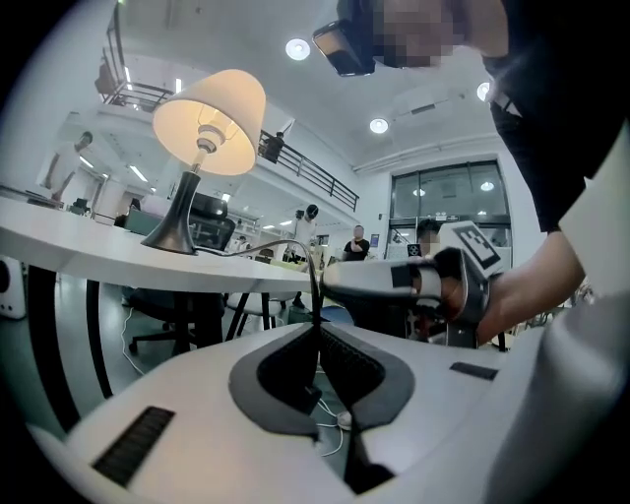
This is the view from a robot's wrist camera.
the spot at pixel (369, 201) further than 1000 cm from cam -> No
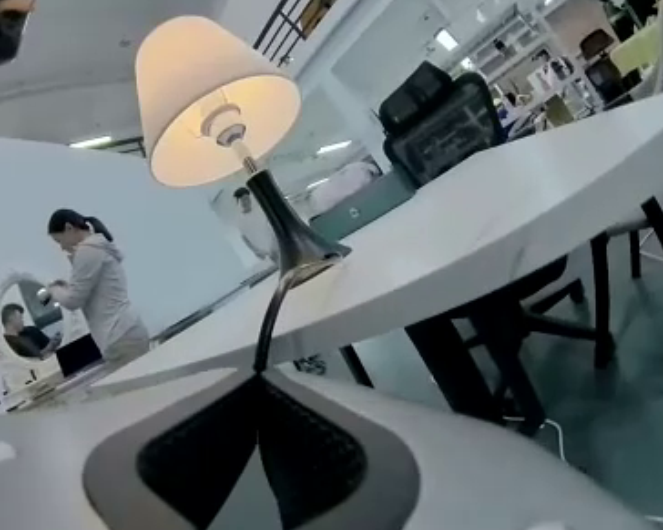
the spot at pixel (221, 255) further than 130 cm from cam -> Yes
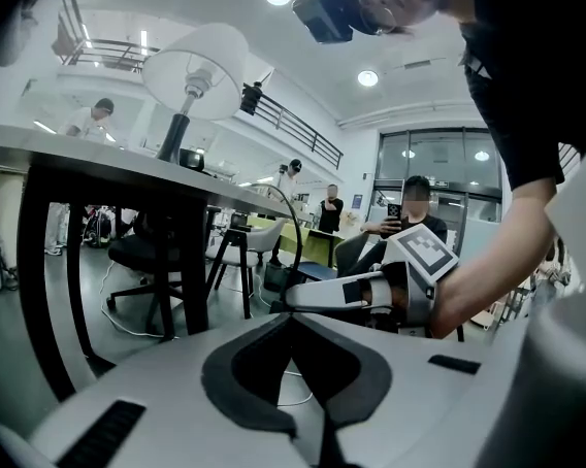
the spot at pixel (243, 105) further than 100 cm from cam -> Yes
